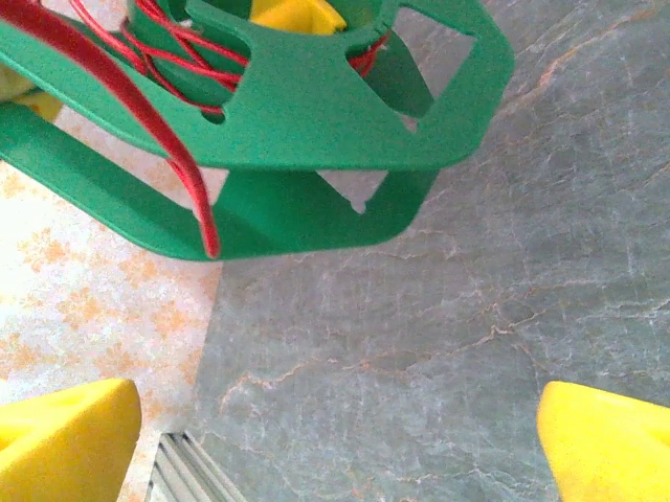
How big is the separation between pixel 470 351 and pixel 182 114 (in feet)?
0.783

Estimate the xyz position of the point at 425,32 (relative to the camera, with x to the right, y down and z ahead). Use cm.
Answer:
(8.3, -20.7, 39.1)

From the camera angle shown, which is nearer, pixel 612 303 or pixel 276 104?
pixel 276 104

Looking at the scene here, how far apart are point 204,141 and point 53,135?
94 mm

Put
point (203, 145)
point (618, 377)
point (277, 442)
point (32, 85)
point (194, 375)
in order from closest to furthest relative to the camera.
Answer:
point (203, 145), point (32, 85), point (618, 377), point (277, 442), point (194, 375)

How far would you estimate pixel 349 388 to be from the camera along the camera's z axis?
0.361 meters

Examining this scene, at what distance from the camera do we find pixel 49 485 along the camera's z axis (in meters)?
0.067

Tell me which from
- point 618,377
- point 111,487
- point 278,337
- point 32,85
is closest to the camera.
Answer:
point 111,487

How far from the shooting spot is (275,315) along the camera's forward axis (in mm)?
475

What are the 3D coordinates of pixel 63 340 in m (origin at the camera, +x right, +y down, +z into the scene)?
(-0.378, 0.127, 0.555)

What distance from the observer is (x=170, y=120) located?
0.406 feet

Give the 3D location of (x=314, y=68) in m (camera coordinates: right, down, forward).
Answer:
(-0.010, -0.069, 0.157)

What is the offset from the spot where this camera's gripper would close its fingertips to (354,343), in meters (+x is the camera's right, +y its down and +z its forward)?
(0.013, 0.051, 0.276)

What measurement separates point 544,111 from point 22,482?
318mm

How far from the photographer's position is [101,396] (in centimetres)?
8.1

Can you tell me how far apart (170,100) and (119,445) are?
0.321 feet

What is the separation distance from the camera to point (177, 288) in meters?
0.650

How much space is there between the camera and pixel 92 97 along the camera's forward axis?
4.63 inches

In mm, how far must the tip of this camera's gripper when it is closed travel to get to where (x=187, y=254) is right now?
96

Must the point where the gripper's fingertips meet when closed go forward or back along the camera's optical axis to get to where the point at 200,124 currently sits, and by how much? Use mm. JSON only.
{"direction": "forward", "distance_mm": 33}

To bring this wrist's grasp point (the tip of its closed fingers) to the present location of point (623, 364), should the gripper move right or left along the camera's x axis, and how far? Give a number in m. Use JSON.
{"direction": "right", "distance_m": 0.151}

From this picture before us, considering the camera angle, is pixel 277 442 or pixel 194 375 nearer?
pixel 277 442

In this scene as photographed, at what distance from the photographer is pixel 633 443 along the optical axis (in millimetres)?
66

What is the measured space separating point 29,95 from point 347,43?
0.467 ft

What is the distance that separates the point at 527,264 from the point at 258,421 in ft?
1.111

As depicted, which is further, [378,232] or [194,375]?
[194,375]

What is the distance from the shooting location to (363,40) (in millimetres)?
178
